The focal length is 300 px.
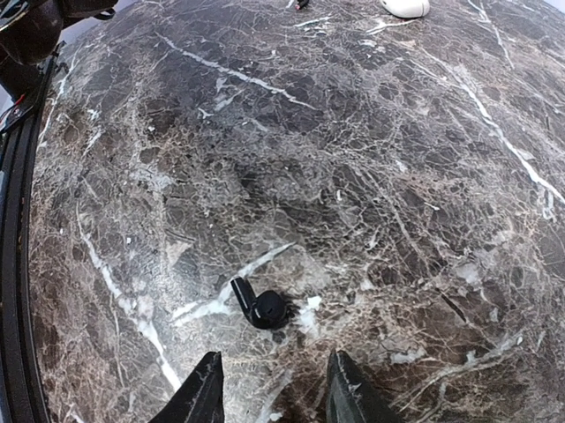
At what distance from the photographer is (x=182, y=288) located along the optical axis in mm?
147

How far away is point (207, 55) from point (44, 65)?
0.367m

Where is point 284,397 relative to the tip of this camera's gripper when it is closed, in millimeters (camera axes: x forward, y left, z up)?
(19, -4, -27)

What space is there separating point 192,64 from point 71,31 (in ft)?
1.532

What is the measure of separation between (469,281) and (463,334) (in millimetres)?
25

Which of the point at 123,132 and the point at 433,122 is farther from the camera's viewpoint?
the point at 123,132

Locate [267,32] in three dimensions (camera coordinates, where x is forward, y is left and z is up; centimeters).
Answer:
(26.1, 0.7, 17.7)

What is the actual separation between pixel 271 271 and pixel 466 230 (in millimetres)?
101

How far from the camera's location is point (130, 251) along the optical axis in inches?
6.48

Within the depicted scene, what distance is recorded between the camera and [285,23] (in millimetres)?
264

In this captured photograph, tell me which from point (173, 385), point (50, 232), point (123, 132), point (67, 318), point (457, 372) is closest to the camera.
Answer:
point (457, 372)

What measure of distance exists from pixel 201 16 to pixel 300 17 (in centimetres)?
13.8

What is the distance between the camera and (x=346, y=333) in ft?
0.400

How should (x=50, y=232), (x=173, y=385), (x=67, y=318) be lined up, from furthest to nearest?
(x=50, y=232) → (x=67, y=318) → (x=173, y=385)

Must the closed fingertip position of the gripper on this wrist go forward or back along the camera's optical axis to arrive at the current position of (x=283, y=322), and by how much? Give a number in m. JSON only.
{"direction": "forward", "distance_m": 0.036}

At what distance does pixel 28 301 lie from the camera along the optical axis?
6.37 inches

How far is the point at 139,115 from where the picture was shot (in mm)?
232

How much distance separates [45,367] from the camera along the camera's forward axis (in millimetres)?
135

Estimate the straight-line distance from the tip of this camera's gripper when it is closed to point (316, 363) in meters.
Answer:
0.033

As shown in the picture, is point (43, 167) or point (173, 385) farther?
point (43, 167)

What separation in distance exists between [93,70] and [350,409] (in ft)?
1.407

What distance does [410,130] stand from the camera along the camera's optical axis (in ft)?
0.552

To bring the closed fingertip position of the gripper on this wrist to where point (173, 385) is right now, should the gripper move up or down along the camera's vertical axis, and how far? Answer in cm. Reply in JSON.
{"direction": "down", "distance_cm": 3.1}

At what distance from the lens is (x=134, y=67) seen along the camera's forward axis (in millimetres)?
285

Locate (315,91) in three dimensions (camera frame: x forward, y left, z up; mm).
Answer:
(201, -29, 86)

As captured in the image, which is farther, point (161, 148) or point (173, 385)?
point (161, 148)

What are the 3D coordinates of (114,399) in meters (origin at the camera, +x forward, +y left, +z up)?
(0.122, 0.083, -0.098)
